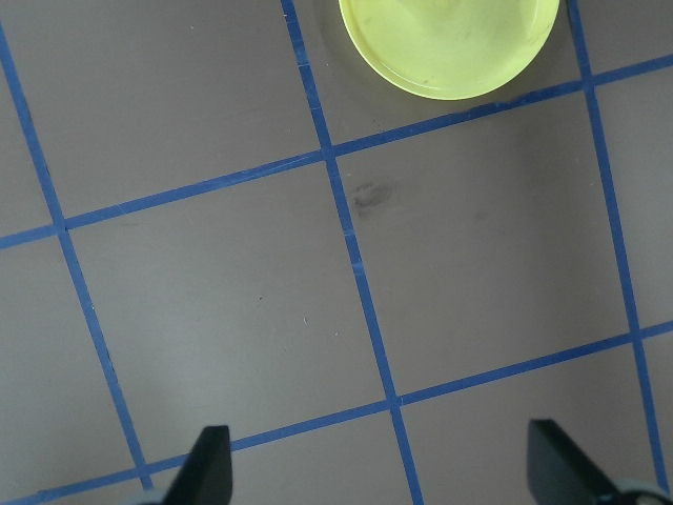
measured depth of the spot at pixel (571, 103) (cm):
43
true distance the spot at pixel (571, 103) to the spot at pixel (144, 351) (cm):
44
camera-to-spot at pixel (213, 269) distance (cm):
44
